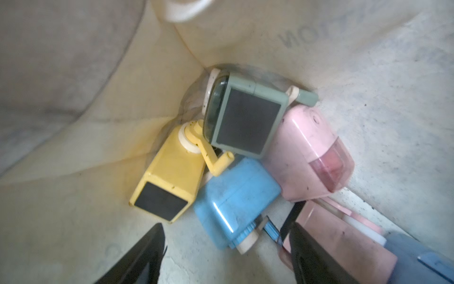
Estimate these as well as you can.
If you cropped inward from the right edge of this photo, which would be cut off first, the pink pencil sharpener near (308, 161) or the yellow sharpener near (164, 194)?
the pink pencil sharpener

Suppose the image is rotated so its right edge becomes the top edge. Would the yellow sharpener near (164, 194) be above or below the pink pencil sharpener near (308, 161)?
below

